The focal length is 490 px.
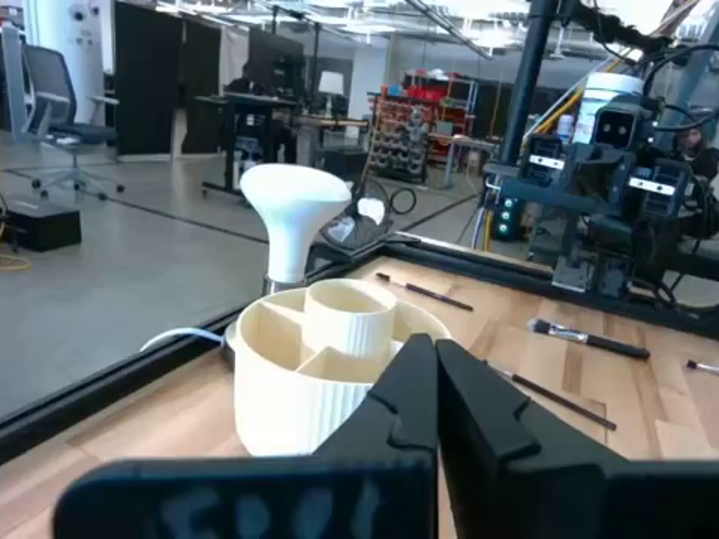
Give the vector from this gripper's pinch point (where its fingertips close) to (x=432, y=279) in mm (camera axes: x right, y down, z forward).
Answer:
(61, -9, 411)

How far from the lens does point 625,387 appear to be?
377mm

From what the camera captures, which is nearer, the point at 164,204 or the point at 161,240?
the point at 161,240

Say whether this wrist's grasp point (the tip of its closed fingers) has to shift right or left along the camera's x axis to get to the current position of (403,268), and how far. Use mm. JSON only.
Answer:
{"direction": "right", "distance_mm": 31}

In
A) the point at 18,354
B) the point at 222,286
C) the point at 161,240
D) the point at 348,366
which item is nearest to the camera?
the point at 348,366

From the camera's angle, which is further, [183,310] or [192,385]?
[183,310]

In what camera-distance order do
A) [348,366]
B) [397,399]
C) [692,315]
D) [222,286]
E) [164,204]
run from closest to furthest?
[397,399]
[348,366]
[692,315]
[222,286]
[164,204]

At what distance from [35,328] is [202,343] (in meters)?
1.700

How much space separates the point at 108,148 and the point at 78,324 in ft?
7.913

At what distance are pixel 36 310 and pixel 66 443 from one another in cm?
185.1

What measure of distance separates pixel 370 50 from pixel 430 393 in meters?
4.048

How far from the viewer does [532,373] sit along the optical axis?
0.382 metres

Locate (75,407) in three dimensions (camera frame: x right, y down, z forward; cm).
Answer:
(-17.1, 8.4, 30.3)

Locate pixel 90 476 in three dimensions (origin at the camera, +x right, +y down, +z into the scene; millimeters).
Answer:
(-20, 15, 37)

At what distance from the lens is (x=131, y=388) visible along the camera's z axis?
0.329 m

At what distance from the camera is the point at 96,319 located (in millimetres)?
1829

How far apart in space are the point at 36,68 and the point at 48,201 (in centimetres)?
129.1

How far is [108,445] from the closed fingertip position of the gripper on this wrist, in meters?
0.249

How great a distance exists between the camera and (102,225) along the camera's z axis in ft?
8.502

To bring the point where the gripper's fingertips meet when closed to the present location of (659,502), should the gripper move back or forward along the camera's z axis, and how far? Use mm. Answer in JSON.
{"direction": "back", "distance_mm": 73}

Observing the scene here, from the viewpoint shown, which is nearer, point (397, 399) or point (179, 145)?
point (397, 399)

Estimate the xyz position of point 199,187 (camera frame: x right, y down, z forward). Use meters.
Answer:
(-1.044, -0.538, 3.281)

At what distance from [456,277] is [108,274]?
1984 millimetres

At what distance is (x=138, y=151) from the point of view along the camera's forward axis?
3767mm

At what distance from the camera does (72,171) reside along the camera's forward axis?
3.019 m

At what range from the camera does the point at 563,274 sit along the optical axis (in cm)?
57.0

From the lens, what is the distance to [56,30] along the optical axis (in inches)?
138.89
